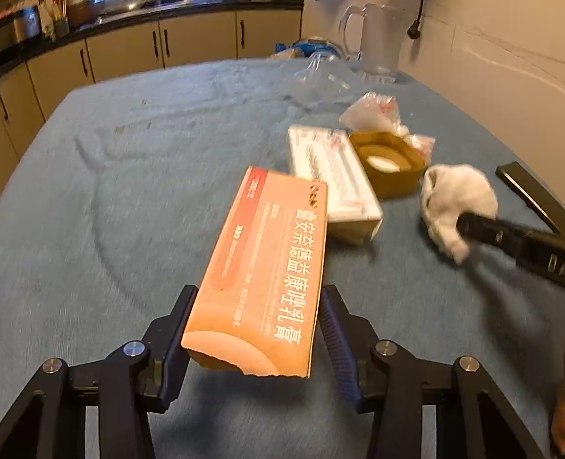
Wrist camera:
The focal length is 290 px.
| more remote of the orange carton at (272, 262) and the blue tablecloth at (112, 205) | the blue tablecloth |
| more remote of the point at (126, 24) and the wad at (451, 196) | the point at (126, 24) |
| more remote of the point at (315, 104) and the point at (122, 66) | the point at (122, 66) |
